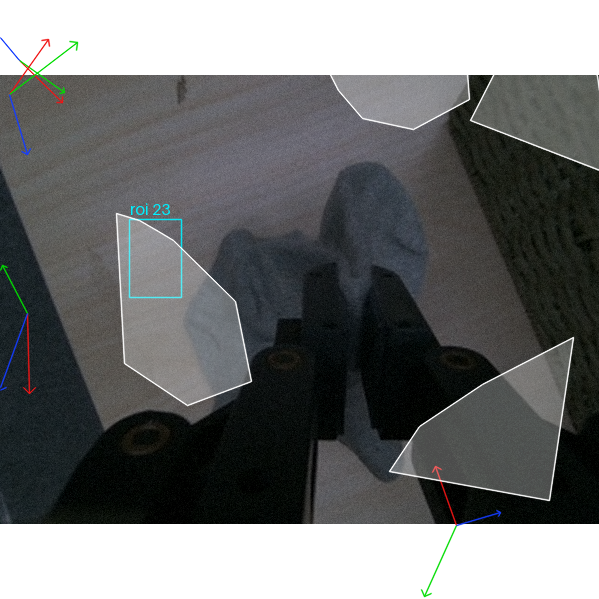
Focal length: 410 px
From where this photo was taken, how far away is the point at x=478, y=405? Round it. 6 centimetres
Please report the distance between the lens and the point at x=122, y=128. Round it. 23 centimetres
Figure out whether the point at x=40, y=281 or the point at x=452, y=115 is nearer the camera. The point at x=452, y=115
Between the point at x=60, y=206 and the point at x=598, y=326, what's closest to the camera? The point at x=598, y=326
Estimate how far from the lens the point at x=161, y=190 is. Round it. 23 centimetres
